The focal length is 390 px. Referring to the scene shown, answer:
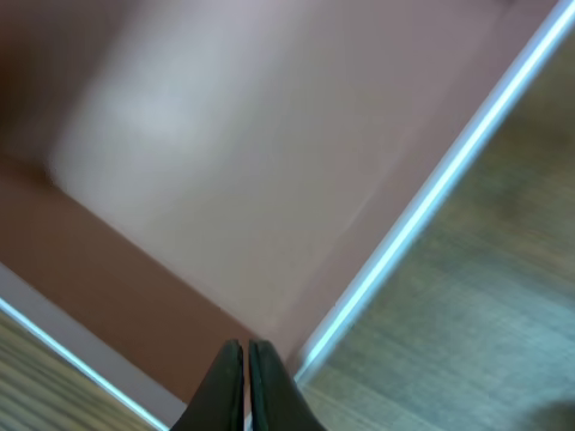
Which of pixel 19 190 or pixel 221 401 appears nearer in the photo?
pixel 221 401

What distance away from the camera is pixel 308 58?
18.1 centimetres

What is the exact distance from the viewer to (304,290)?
0.607 ft

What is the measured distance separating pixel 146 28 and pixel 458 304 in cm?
19.8

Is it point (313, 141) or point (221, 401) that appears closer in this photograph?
point (221, 401)

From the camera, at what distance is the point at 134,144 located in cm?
18.8

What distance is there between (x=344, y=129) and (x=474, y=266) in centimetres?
8.5

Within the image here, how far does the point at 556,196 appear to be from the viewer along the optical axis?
0.583 ft

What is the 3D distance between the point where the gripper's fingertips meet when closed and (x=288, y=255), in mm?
92

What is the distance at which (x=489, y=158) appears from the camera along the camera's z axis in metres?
0.18

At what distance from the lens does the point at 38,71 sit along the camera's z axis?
189mm

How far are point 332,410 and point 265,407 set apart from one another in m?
0.14

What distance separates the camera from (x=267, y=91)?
183 millimetres

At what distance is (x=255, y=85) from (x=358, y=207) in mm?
75

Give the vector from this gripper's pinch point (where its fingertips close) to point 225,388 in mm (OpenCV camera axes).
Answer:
(-2, -4, -28)

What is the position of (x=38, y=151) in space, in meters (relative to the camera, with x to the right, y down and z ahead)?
(-0.130, -0.034, 0.191)

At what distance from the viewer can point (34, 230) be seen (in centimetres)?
18.2

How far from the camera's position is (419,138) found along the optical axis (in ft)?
0.59

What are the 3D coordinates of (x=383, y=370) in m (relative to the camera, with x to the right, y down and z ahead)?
(0.045, 0.073, 0.186)

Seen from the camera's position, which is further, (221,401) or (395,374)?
(395,374)

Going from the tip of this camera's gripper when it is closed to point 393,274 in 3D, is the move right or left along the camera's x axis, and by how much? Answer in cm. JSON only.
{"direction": "right", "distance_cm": 5.7}

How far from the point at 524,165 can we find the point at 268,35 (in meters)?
0.13

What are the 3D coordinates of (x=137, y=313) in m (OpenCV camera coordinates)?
(-0.072, 0.046, 0.179)

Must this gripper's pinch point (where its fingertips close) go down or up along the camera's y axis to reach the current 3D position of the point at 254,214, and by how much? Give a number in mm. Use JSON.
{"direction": "up", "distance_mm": 35}

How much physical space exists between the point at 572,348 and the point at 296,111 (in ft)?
0.53
